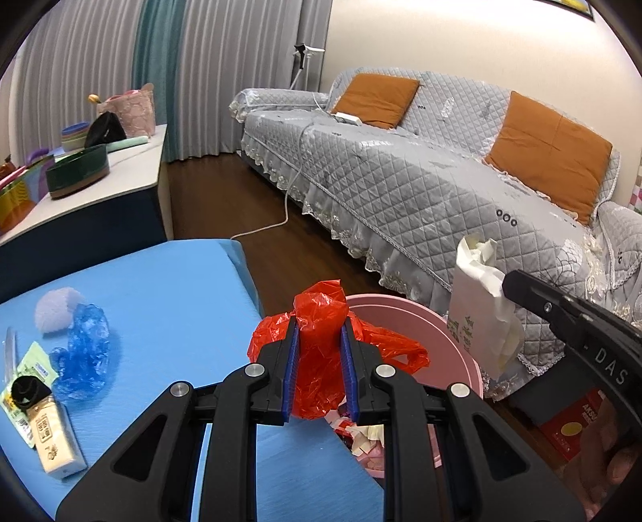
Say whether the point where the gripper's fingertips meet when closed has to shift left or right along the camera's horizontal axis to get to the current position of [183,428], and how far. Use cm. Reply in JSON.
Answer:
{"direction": "left", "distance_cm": 3.8}

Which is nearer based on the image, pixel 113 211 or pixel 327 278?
pixel 113 211

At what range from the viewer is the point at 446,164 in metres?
0.56

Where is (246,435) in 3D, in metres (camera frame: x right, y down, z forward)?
(-0.019, 0.044, 0.049)

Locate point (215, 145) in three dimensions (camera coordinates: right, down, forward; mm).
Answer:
(-928, -1022, 1854)

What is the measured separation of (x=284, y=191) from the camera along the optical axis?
1.11 metres

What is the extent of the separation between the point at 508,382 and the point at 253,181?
61.57 inches

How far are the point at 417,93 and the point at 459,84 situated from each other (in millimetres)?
263

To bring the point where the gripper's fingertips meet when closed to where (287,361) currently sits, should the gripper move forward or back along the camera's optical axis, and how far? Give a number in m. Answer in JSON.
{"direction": "back", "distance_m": 0.046}

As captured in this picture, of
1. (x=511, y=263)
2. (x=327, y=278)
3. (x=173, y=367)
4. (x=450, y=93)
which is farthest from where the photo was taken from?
(x=450, y=93)

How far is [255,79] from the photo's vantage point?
1671mm

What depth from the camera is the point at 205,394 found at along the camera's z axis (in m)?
0.07

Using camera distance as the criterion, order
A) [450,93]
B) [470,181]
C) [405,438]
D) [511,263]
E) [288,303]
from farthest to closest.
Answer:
[450,93] > [288,303] > [470,181] > [511,263] > [405,438]

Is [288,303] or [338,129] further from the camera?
[338,129]

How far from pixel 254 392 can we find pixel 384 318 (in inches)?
12.30

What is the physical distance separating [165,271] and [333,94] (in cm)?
185.4

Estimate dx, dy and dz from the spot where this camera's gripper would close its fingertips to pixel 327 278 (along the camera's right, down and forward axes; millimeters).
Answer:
(20, 18, 679)

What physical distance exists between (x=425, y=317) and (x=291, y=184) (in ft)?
2.79

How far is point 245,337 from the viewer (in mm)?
228

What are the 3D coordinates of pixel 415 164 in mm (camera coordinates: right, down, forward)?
(224, -232, 527)

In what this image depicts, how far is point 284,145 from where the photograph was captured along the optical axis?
39.53 inches

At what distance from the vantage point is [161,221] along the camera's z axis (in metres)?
0.32

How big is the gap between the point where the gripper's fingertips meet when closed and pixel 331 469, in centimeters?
12.2

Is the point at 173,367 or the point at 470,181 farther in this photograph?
the point at 470,181

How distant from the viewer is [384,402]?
66 millimetres

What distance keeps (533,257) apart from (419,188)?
0.30 m

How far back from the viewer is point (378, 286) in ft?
2.61
